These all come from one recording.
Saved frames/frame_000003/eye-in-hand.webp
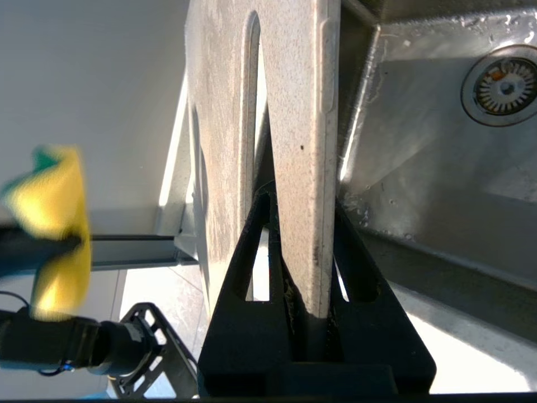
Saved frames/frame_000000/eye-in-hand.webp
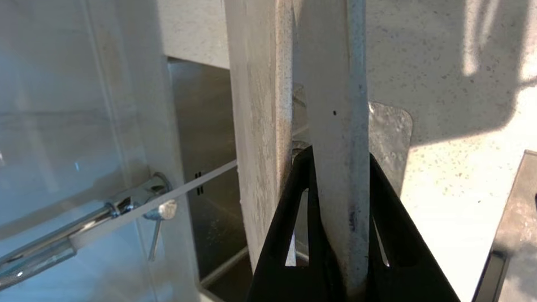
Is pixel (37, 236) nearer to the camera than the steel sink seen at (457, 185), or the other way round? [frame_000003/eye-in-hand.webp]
pixel (37, 236)

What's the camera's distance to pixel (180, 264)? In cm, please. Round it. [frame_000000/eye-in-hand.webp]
86

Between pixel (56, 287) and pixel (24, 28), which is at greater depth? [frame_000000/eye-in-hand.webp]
pixel (56, 287)

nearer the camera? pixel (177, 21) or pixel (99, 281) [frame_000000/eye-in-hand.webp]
pixel (177, 21)

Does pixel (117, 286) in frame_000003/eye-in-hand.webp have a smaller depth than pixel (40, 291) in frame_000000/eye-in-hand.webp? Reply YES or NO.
NO.

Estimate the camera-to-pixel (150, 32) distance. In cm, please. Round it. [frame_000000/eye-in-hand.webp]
62

